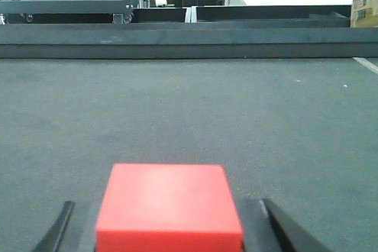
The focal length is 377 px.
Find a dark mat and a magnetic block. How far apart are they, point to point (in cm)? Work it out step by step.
Dark mat: pixel (162, 120), depth: about 68.8 cm
Magnetic block: pixel (167, 235), depth: about 8.3 cm
Difference across the image: about 2.9 cm
Depth difference = 68.8 - 8.3 = 60.5 cm
Distance = sqrt(difference across the image^2 + depth difference^2) = sqrt(2.9^2 + 60.5^2) = 60.6 cm
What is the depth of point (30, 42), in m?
1.019
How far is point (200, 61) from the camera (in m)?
1.011
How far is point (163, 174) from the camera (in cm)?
10.5
